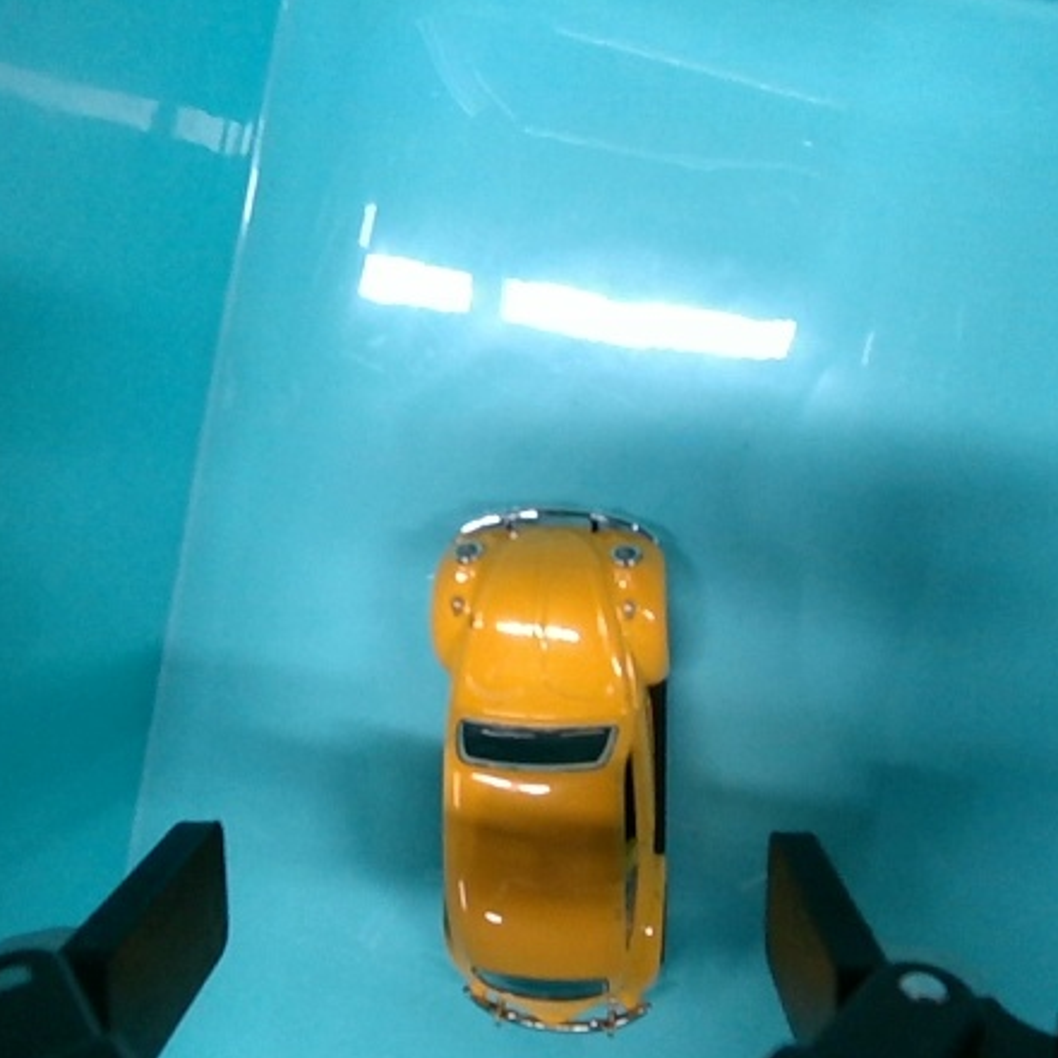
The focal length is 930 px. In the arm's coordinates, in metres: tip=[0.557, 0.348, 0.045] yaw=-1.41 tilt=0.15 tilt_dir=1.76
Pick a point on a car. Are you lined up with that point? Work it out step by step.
Car: at (545, 596)
Where the gripper would land: (512, 854)
Offset right in the picture ≈ 0.006 m
Offset up in the picture ≈ 0.048 m
Picture right, in the arm's axes = (cos(yaw), sin(yaw)) = (cos(-1.41), sin(-1.41)) = (0.160, -0.987)
Picture up, in the arm's axes = (-sin(yaw), cos(yaw)) = (0.987, 0.160)
Move = offset right × picture right + offset up × picture up = 0.006 × (0.160, -0.987) + 0.048 × (0.987, 0.160) = (0.048, 0.002) m
Goal = tip + move = (0.557, 0.348) + (0.048, 0.002) = (0.605, 0.350) m
Distance to move = √(0.048² + 0.002²) = 0.048 m
Lined up (within 0.02 m)? 0.048 ≥ 0.02, so no
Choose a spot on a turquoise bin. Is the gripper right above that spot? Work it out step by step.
Turquoise bin: at (881, 272)
Where the gripper would land: (512, 854)
Offset right in the picture ≈ 0.072 m
Offset up in the picture ≈ 0.111 m
Picture right, in the arm's axes = (cos(yaw), sin(yaw)) = (cos(-1.41), sin(-1.41)) = (0.160, -0.987)
Picture up, in the arm's axes = (-sin(yaw), cos(yaw)) = (0.987, 0.160)
Move = offset right × picture right + offset up × picture up = 0.072 × (0.160, -0.987) + 0.111 × (0.987, 0.160) = (0.121, -0.053) m
Goal = tip + move = (0.557, 0.348) + (0.121, -0.053) = (0.678, 0.295) m
Distance to move = √(0.121² + (-0.053)²) = 0.132 m
Lined up (within 0.02 m)? 0.132 ≥ 0.02, so no
